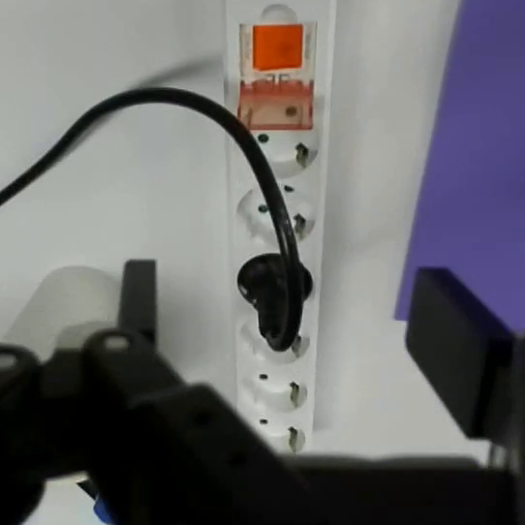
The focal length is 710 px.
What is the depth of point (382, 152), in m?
0.37
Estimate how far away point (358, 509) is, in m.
0.09
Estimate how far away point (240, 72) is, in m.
0.31
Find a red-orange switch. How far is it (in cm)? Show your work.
Pixel: (279, 47)
Opposite edges: (252, 47), (303, 47)
Span in the image = 303 - 252 = 51 px
Real span: about 2.2 cm
Distance = focal length * real span / span in the image = 710 * 2.2 / 51 = 30.6 cm
